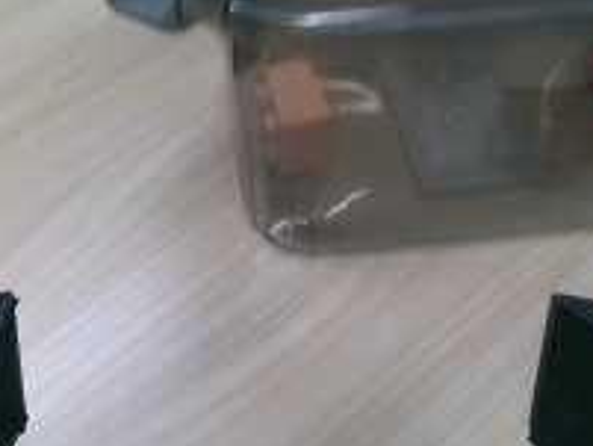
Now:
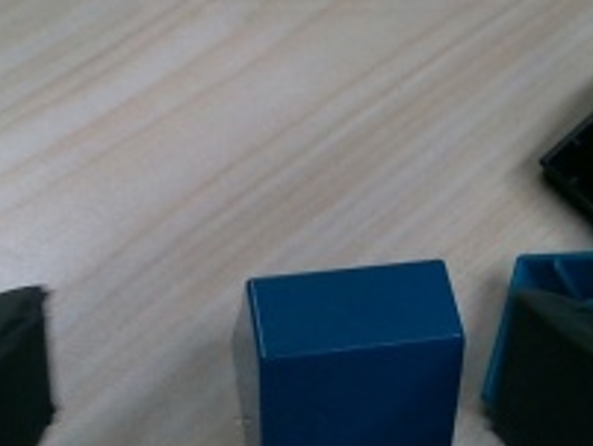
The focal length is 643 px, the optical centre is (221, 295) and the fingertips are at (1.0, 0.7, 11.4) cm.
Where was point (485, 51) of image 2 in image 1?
[516, 299]
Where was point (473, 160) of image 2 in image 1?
[512, 377]
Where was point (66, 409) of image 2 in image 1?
out of view
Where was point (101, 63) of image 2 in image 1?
[274, 320]
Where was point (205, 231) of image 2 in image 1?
[348, 431]
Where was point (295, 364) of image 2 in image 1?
out of view
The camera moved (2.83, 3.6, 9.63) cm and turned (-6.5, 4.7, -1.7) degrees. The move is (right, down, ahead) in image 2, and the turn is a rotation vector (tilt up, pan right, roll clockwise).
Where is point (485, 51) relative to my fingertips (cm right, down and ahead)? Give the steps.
In image 1: (516, 299)
Lens distortion: small
With the camera's turn undone = (516, 299) rotated by (6.5, -4.7, 1.7) degrees = (456, 235)
Parallax in y = 235 - 51 = 184 px
Pixels from centre = 235 - 295 = -60 px
Depth = (focal length * move down - pixels from centre * move ahead) / parallax = (643 * 3.6 - (-60) * 9.63) / 184 = (2314.8 - (-577.8)) / 184 = 2892.6 / 184 = 15.7 cm
Right of the camera = (x - centre x) * depth / focal length = (485 - 221) * 15.7 / 643 = 6.4 cm
Down from the camera = (y - centre y) * depth / focal length = (51 - 295) * 15.7 / 643 = -6.0 cm
Offset = (right, down, depth) - fingertips = (6.4, -6.0, 15.7) - (1.0, 0.7, 11.4) = (5.4, -6.7, 4.3) cm
Is that point where the fingertips would close? no
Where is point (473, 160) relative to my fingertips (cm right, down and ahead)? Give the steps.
In image 1: (512, 377)
Lens distortion: small
With the camera's turn undone = (512, 377) rotated by (6.5, -4.7, 1.7) degrees = (447, 310)
Parallax in y = 310 - 160 = 150 px
Pixels from centre = 310 - 295 = 15 px
Depth = (focal length * move down - pixels from centre * move ahead) / parallax = (643 * 3.6 - 15 * 9.63) / 150 = (2314.8 - 144.45) / 150 = 2170.35 / 150 = 14.5 cm
Right of the camera = (x - centre x) * depth / focal length = (473 - 221) * 14.5 / 643 = 5.7 cm
Down from the camera = (y - centre y) * depth / focal length = (160 - 295) * 14.5 / 643 = -3.0 cm
Offset = (right, down, depth) - fingertips = (5.7, -3.0, 14.5) - (1.0, 0.7, 11.4) = (4.7, -3.7, 3.1) cm
Is that point where the fingertips would close? no
